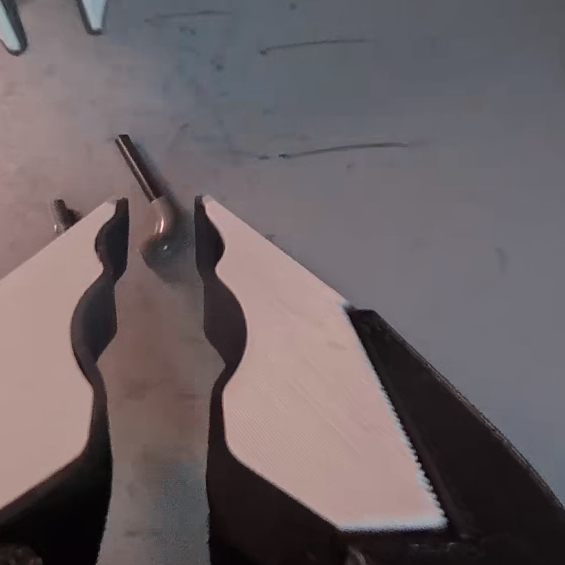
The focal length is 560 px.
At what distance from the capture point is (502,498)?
0.075 meters

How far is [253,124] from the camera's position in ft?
0.564

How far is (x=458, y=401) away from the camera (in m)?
0.087

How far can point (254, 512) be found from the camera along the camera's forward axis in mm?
73

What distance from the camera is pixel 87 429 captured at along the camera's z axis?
0.235ft

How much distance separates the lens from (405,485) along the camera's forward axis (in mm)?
74

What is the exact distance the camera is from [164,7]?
180mm

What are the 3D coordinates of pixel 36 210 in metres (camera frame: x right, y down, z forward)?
(-0.078, -0.023, 0.160)

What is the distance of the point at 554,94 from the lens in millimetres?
180

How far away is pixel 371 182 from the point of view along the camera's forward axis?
170 mm

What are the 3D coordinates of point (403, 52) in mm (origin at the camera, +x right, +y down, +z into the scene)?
(34, -72, 181)
